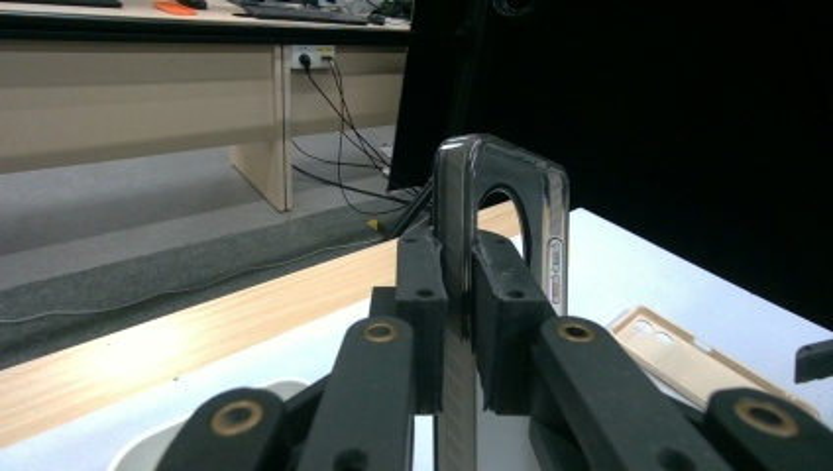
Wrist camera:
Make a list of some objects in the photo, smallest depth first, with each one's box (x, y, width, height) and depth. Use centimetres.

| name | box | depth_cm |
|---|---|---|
| beige phone case | [609, 306, 210, 112] | 40.4 |
| wooden office desk | [0, 0, 409, 210] | 126.8 |
| white power strip | [291, 45, 45, 26] | 150.0 |

